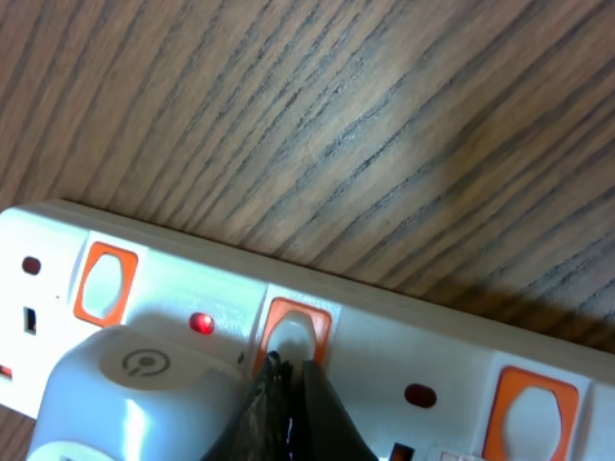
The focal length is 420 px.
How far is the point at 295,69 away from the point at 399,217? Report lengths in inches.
Approximately 1.9in.
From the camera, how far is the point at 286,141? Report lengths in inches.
Approximately 4.5in.
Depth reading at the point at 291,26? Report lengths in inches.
Approximately 4.2in.
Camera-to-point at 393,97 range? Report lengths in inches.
Approximately 4.1in.
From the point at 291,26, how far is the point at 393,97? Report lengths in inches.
Approximately 1.3in.
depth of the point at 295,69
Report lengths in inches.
Approximately 4.3in.
